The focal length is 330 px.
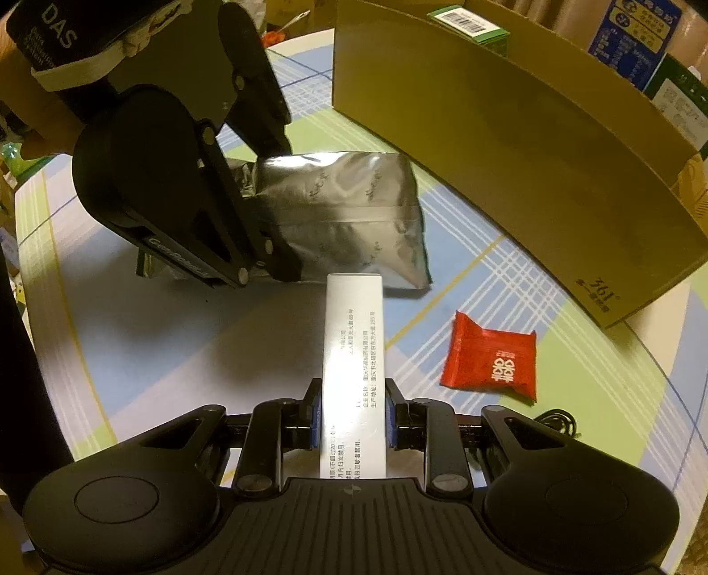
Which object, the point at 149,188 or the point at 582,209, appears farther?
the point at 582,209

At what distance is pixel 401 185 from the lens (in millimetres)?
162

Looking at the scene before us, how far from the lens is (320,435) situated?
0.358 ft

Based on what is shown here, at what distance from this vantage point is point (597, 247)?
0.600 feet

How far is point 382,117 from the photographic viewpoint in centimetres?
26.5

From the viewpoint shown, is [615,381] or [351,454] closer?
[351,454]

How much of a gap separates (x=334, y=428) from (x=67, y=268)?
0.246 meters

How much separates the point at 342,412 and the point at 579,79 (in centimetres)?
40.1

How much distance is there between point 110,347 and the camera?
0.171 m

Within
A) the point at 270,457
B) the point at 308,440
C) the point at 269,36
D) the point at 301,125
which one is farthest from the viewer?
the point at 269,36

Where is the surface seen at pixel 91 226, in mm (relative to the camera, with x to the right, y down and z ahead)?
(-218, -55, 212)

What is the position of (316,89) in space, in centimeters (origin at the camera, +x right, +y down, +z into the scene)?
(-4.1, -22.0, 32.3)

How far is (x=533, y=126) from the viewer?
0.556 ft

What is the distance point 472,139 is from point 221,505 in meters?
0.246

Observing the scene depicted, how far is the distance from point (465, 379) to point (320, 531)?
0.506 feet

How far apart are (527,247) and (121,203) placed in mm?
259

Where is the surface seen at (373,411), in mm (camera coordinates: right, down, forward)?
(7, 44, 113)

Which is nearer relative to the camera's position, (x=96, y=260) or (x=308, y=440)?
(x=308, y=440)

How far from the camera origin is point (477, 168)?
22.8cm

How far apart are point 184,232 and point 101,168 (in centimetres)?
3.4

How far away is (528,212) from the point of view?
0.710ft

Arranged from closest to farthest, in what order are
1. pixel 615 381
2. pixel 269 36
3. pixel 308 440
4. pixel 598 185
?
1. pixel 308 440
2. pixel 598 185
3. pixel 615 381
4. pixel 269 36

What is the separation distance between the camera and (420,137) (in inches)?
9.84
